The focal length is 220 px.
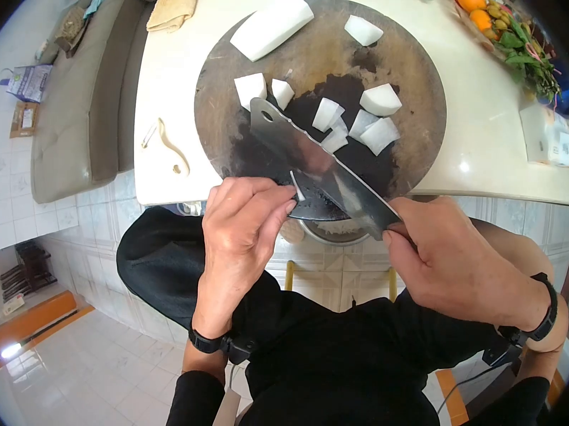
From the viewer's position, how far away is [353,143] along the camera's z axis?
214 millimetres

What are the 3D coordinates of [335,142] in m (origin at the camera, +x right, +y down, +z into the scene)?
(0.052, -0.071, 0.209)

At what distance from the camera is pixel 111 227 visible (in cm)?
96.2

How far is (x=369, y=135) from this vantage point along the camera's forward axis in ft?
0.661

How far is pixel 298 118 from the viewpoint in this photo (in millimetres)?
219

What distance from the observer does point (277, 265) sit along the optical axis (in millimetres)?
771

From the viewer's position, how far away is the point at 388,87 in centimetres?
16.5

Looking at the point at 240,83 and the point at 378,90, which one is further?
the point at 240,83

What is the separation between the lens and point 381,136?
0.199 m

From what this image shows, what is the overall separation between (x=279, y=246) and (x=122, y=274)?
1.876 feet

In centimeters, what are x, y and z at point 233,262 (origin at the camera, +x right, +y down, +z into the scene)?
(-4.4, 4.2, 18.1)

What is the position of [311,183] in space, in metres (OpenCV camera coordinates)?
(0.028, -0.032, 0.229)

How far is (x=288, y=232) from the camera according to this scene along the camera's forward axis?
758mm

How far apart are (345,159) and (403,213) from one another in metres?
0.106

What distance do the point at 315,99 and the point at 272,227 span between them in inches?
5.71

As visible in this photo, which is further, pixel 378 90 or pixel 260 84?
pixel 260 84

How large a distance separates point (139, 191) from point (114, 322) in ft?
5.378

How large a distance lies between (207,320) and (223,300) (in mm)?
43

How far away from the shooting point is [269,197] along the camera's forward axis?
0.623 feet

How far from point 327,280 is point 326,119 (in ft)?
2.172
